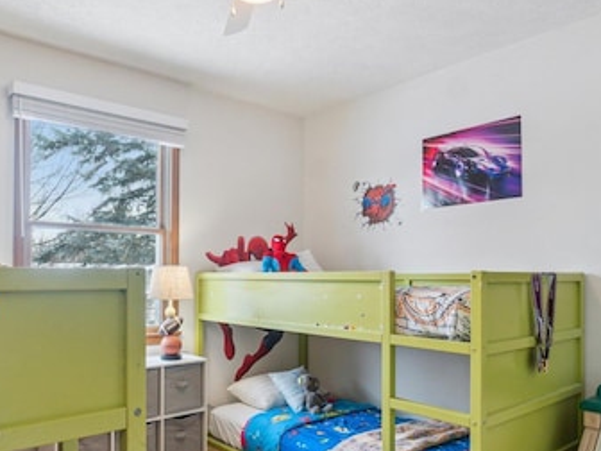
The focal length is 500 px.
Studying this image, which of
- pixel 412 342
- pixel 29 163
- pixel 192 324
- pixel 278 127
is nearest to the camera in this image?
pixel 412 342

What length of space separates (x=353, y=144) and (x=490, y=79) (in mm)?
1077

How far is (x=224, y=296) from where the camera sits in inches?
133

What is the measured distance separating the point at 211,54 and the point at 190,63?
21 centimetres

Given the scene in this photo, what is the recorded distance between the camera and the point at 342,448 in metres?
2.69

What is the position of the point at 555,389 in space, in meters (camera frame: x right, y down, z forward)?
(1.25, 0.83, 2.60)

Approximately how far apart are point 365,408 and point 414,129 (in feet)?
6.41

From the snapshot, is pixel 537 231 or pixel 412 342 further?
pixel 537 231

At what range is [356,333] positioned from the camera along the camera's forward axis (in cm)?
258

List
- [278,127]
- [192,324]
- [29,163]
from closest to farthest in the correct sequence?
[29,163] < [192,324] < [278,127]

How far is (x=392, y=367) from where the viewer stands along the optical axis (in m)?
2.44

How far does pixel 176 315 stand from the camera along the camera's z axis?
10.9 feet

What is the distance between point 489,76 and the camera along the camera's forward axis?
3.30 metres

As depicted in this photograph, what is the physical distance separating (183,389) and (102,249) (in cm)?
104

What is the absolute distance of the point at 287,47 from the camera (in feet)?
10.1

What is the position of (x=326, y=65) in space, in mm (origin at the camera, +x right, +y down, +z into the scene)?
(141, -1012, 3377)

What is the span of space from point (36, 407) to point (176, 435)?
2.35 meters

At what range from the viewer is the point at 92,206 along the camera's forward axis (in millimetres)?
3102

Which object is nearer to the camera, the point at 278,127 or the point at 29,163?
the point at 29,163

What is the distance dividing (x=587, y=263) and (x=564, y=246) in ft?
0.48

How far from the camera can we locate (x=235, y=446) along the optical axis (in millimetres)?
3186

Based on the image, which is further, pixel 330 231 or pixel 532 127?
pixel 330 231

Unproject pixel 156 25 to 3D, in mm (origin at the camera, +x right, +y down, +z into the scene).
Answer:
(-800, -1077, 2771)
